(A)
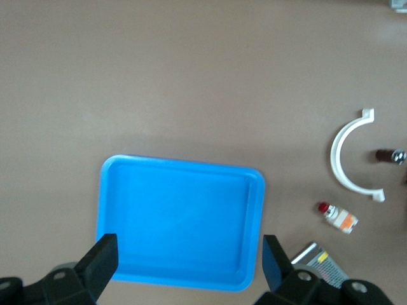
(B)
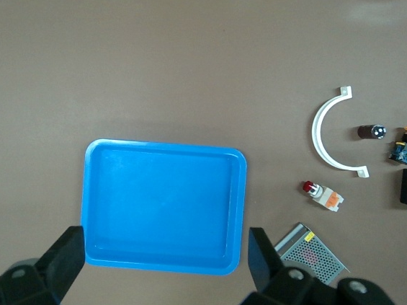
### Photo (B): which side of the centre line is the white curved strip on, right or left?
right

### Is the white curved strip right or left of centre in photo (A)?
right

